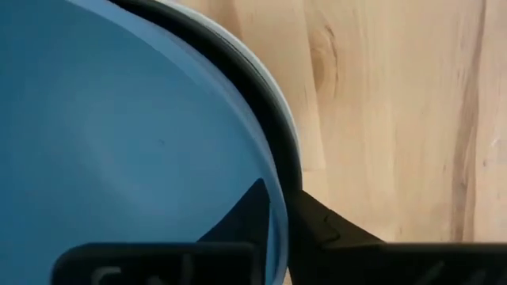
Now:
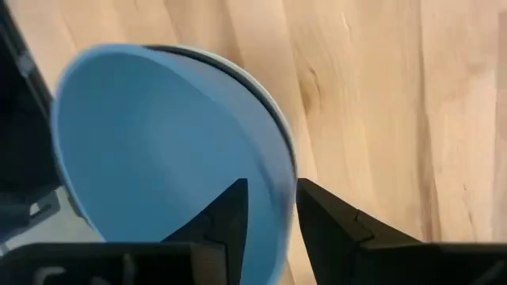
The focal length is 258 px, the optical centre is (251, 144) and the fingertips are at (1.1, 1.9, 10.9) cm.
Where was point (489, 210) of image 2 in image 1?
out of view
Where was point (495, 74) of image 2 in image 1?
out of view
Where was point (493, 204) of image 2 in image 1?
out of view
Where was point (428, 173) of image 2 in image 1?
[468, 168]
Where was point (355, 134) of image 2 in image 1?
[378, 116]
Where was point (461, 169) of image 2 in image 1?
out of view
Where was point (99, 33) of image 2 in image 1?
out of view
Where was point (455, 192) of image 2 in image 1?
[500, 192]
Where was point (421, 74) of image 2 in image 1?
[478, 37]
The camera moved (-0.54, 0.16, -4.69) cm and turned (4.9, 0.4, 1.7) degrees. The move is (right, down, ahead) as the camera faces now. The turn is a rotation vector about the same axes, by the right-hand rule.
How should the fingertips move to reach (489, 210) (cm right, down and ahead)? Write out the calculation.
Match in image 1: out of view, so can't triangulate
Estimated depth ~ 22.3 cm
Right of the camera ~ 20.9 cm
Down from the camera ~ 5.8 cm
Offset = (right, down, depth) - fingertips = (20.9, 5.8, 22.3) - (1.1, 1.9, 10.9) = (19.8, 3.9, 11.4) cm
Between the fingers? no
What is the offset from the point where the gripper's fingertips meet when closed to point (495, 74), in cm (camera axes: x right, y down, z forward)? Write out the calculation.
Match in image 1: out of view, so can't triangulate
Estimated depth ~ 18.7 cm
Right of the camera ~ 17.9 cm
Down from the camera ~ -5.1 cm
Offset = (right, down, depth) - fingertips = (17.9, -5.1, 18.7) - (1.1, 1.9, 10.9) = (16.8, -7.0, 7.8) cm
Between the fingers? no
